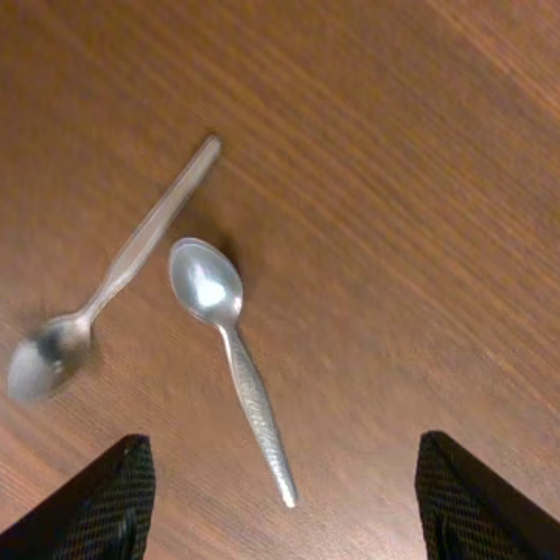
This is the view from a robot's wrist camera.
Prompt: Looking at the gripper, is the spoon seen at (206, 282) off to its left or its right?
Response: Left.

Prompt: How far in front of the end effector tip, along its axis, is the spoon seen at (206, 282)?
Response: About 4.8 inches.

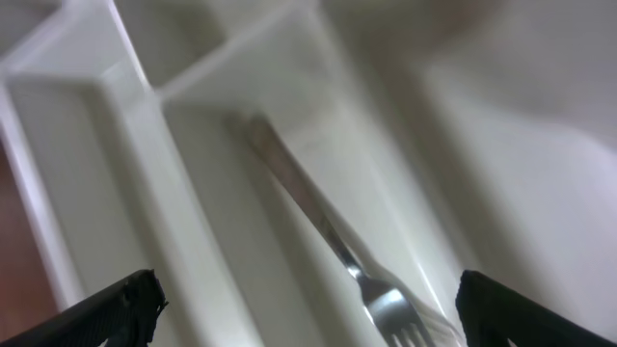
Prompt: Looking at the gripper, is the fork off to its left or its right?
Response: Right.

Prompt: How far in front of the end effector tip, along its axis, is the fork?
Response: About 2.4 inches.

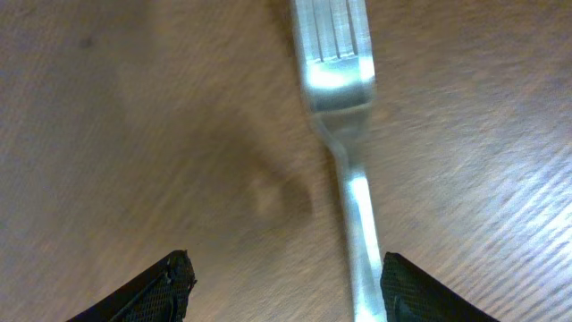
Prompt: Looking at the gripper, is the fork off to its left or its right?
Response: Right.

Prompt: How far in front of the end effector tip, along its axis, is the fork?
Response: About 2.3 inches.

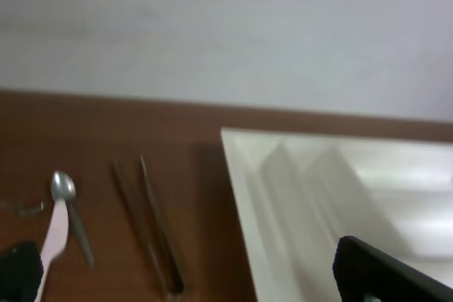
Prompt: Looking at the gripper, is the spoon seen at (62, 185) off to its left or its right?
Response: Left.

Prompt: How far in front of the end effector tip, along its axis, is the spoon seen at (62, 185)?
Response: About 9.9 inches.

